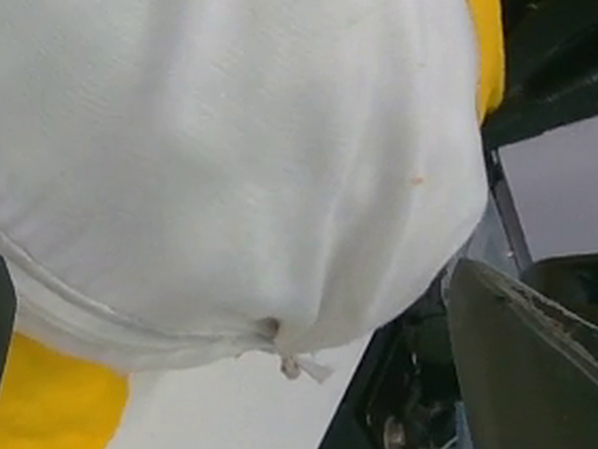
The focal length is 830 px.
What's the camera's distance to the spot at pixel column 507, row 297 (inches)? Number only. 4.7
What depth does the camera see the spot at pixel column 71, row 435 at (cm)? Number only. 31.7
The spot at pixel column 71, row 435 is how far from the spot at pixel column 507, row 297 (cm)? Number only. 23.9
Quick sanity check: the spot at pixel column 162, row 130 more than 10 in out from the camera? No.
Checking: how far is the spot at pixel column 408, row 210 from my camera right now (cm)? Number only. 22.2
